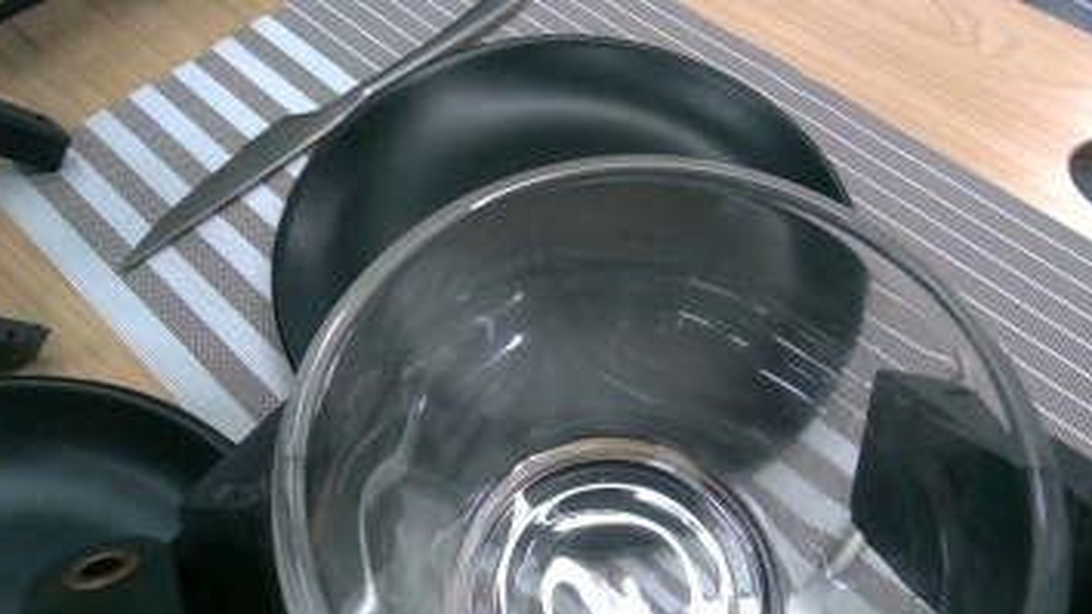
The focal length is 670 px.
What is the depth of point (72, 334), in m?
0.252
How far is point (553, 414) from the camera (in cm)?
12.9
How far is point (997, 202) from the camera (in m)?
0.289
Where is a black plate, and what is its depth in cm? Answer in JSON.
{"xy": [529, 103], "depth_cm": 29.1}
